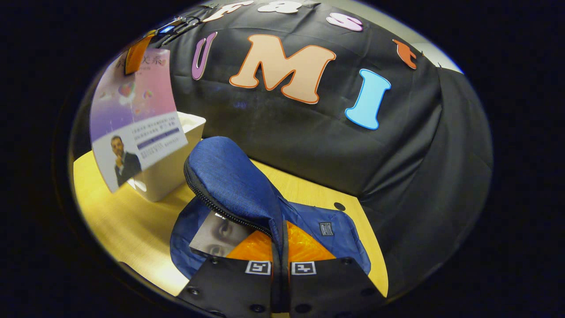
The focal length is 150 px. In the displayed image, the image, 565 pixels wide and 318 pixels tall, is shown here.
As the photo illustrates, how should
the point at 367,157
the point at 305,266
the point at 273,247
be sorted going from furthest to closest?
the point at 367,157
the point at 273,247
the point at 305,266

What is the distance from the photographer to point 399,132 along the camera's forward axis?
48.9 centimetres

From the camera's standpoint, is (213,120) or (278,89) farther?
(213,120)

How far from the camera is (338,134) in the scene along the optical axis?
548 mm

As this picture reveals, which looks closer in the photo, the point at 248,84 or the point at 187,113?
the point at 248,84

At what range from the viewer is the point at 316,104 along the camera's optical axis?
0.507 m

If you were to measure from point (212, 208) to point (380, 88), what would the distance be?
0.711m

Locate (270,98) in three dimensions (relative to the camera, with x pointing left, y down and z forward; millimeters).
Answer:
(49, -300, 517)

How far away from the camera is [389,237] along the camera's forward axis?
0.563 meters

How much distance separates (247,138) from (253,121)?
9.5cm

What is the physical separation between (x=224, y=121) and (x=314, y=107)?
0.399 metres

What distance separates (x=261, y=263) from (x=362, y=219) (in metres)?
0.573

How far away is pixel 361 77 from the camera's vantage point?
16.49 inches

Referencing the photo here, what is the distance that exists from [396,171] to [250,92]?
0.824 meters

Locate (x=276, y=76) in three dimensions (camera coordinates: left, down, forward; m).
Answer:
(0.023, -0.393, 0.464)

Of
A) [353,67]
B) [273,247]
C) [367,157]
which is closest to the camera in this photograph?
[273,247]

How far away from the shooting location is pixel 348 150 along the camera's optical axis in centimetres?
57.1

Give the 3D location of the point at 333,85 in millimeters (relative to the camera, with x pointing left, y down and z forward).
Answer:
(-204, -356, 458)

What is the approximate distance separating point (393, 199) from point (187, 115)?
1.064 m

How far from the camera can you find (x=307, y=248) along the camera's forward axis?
0.087m

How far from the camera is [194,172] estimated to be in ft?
0.347

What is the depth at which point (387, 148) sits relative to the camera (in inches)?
21.03

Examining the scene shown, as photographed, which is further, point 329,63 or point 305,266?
point 329,63
